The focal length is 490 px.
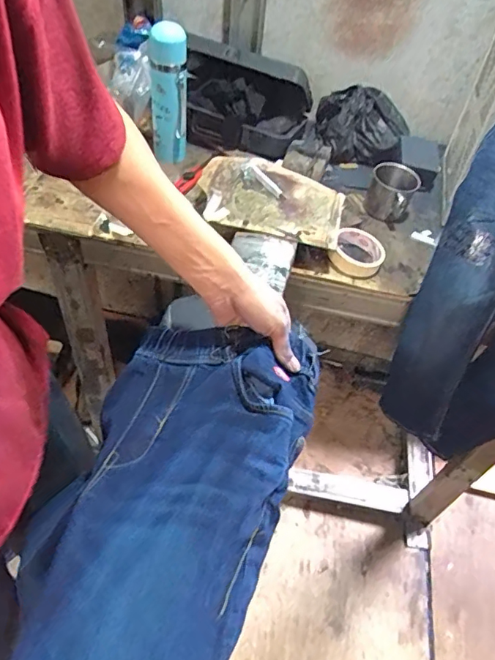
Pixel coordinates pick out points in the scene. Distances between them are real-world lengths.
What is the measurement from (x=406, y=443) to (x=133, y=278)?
1.023m

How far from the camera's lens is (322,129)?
1.031 meters

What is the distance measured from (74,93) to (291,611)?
1286 mm

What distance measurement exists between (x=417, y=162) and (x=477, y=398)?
492mm

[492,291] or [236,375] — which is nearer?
[236,375]

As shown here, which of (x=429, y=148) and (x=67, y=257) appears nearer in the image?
(x=67, y=257)

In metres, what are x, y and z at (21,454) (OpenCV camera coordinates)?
(-0.215, 0.118, 0.468)

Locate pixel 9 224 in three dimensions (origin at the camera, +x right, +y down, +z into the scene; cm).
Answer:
(-15.8, -7.0, 32.7)

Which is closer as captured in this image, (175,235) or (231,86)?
(175,235)

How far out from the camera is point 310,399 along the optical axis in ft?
1.876

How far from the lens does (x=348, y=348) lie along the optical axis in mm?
1714

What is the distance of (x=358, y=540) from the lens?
4.490ft

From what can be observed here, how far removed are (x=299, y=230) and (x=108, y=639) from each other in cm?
59.1

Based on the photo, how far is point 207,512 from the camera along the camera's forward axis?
46.4 centimetres

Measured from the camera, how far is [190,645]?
411mm

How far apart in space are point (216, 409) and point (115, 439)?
112 mm

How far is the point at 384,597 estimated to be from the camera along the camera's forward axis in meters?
1.307

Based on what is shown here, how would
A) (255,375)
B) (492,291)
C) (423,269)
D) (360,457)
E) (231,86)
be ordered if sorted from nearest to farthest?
(255,375), (492,291), (423,269), (231,86), (360,457)

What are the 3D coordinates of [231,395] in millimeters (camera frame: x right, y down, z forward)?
(-18, 71, 537)

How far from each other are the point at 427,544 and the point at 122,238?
117.3cm

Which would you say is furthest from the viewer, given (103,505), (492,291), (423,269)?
(423,269)

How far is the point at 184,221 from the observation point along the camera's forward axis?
513 mm

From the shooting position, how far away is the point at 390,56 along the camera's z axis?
3.575 ft
